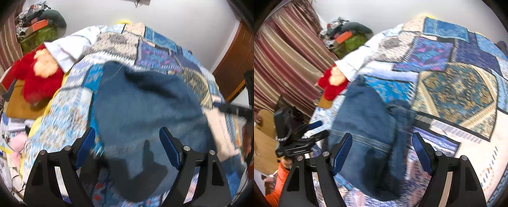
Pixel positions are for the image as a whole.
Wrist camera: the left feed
Measured point to point, the patterned bedspread at [66, 114] and the white cloth at [70, 48] are thirty-three centimetres apart.
The distance between the lens and the spot at [130, 116] is sixteen centimetres.
Checking the white cloth at [70, 48] against the patterned bedspread at [66, 114], the one with less depth is the patterned bedspread.
Taking depth into account, the spot at [130, 116] and the spot at [150, 138] are five centimetres apart.
